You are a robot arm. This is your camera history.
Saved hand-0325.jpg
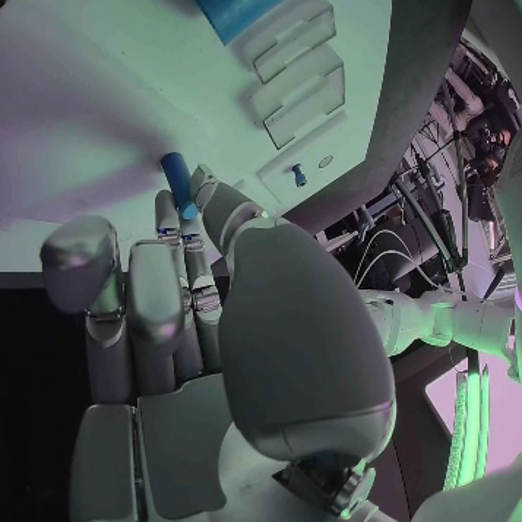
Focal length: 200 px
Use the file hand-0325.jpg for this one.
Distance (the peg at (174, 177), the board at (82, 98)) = 71 mm
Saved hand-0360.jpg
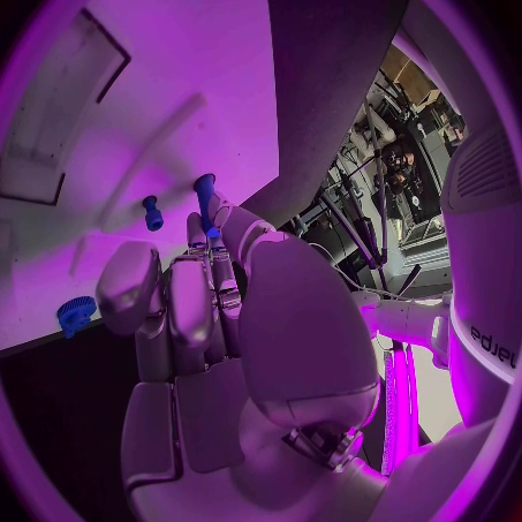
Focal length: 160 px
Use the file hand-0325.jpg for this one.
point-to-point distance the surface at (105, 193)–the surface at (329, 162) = 269 mm
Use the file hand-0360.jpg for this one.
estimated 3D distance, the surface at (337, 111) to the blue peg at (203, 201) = 190 mm
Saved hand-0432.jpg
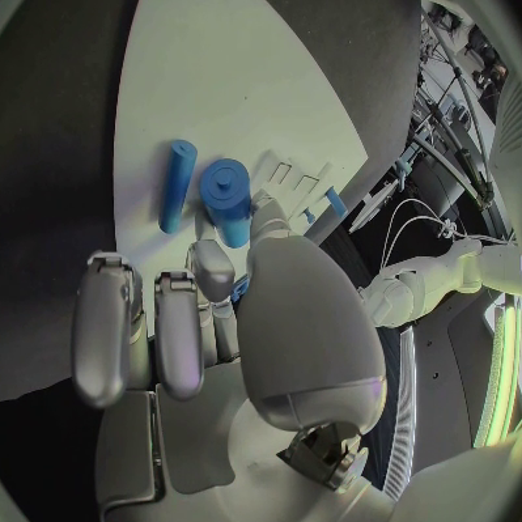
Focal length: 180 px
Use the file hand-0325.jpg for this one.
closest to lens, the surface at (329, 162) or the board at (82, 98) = The board at (82, 98)
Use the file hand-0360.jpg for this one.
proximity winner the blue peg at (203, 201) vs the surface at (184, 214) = The blue peg at (203, 201)
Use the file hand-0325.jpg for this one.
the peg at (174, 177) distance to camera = 118 mm
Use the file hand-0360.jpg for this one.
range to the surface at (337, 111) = 152 mm
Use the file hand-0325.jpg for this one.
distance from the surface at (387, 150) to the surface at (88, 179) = 467 mm
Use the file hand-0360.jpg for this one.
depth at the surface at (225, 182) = 158 mm
